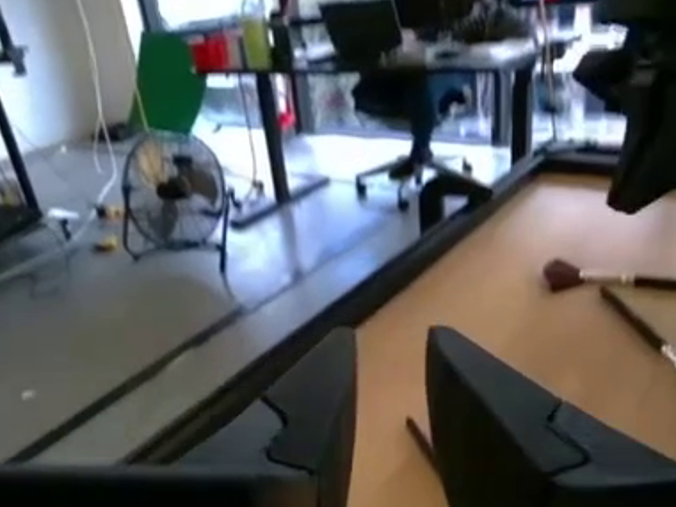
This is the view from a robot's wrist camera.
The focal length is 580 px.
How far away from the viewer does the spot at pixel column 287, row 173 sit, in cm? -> Roughly 375.2 centimeters from the viewpoint.
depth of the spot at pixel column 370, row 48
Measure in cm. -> I'd estimate 254.6 centimeters.
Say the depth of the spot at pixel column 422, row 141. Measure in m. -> 3.021 meters from the camera.
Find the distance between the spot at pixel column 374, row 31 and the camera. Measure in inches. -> Looks like 98.7 inches.
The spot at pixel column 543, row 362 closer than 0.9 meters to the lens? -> yes
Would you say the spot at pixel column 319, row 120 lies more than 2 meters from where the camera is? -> yes
